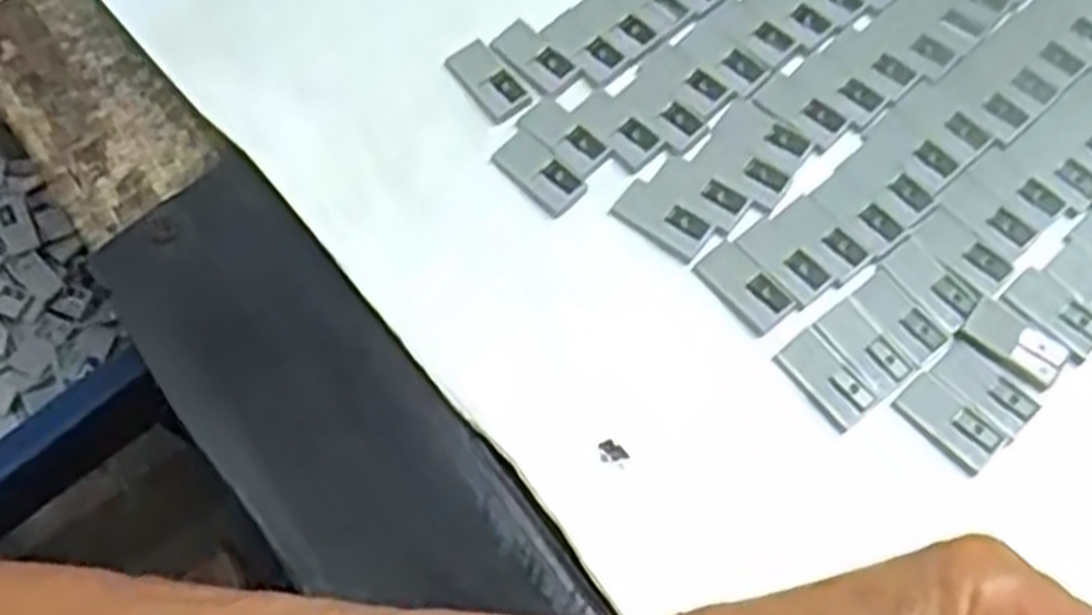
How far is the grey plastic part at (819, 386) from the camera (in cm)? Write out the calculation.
Opposite edges: (788, 342), (860, 419)
Physical size ~ 2.8 cm
Apparent size = sqrt((860 - 788)**2 + (419 - 342)**2) = 105 px
Focal length ~ 1040 px
Distance from the camera = focal length * physical size / apparent size = 1040 * 2.8 / 105 = 27.7 cm
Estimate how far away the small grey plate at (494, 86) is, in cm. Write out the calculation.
Opposite edges: (461, 48), (516, 112)
Physical size ~ 2.6 cm
Apparent size = sqrt((516 - 461)**2 + (112 - 48)**2) = 84 px
Distance from the camera = focal length * physical size / apparent size = 1040 * 2.6 / 84 = 32.2 cm
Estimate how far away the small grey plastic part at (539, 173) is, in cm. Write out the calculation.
Opposite edges: (506, 141), (572, 205)
Physical size ~ 2.7 cm
Apparent size = sqrt((572 - 506)**2 + (205 - 141)**2) = 92 px
Distance from the camera = focal length * physical size / apparent size = 1040 * 2.7 / 92 = 30.5 cm
